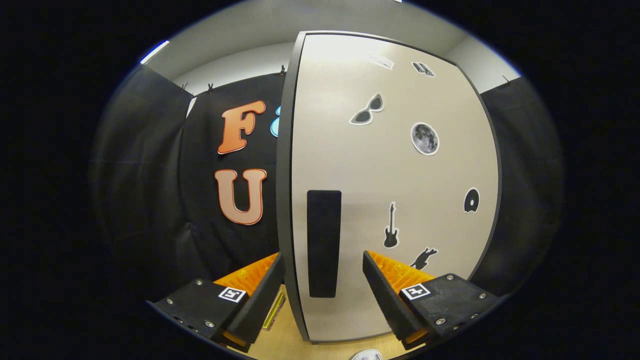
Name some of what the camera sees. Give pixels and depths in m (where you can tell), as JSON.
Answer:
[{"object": "shoe cabinet door", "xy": [400, 175], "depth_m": 0.182}, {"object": "black vertical handle strip", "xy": [324, 243]}, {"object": "thin yellowish strip", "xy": [274, 310]}]

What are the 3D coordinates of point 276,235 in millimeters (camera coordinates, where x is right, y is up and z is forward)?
(-244, -286, 774)

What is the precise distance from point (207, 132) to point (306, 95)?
39.03 inches

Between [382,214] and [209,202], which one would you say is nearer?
[382,214]

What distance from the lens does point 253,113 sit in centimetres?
77.8

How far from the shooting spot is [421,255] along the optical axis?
0.182 m

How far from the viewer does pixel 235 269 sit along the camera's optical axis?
82.2cm

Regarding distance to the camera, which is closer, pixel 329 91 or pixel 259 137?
pixel 329 91

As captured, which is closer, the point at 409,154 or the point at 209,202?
the point at 409,154

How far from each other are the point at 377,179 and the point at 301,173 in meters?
0.089

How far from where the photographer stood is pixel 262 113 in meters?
0.771

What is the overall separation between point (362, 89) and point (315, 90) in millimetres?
63

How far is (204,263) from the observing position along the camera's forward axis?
743 mm

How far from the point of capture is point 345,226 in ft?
0.606

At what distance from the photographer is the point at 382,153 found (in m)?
0.182

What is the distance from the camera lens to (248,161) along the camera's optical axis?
78.2cm

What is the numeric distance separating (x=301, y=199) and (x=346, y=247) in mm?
85

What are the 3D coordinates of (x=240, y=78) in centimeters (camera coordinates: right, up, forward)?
(-60.2, 89.1, 81.0)
